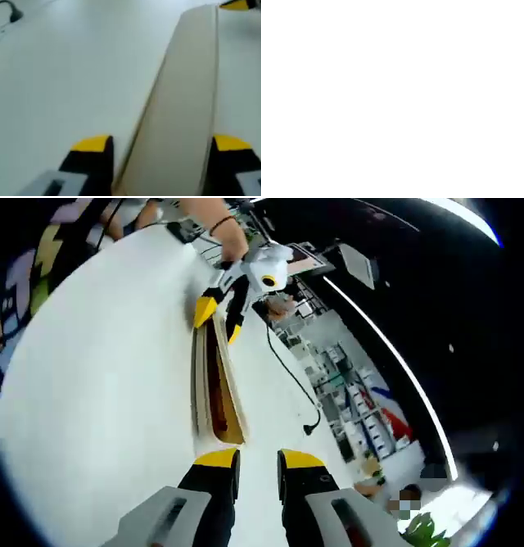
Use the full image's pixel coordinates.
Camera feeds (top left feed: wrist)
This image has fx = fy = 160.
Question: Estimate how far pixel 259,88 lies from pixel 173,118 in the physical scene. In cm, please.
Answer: around 15 centimeters

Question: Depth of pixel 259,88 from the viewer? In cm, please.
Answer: around 16 centimeters

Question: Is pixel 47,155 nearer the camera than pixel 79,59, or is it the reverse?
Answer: pixel 47,155

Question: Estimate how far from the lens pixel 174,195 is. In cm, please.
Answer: around 7 centimeters

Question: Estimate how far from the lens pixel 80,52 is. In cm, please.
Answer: around 20 centimeters

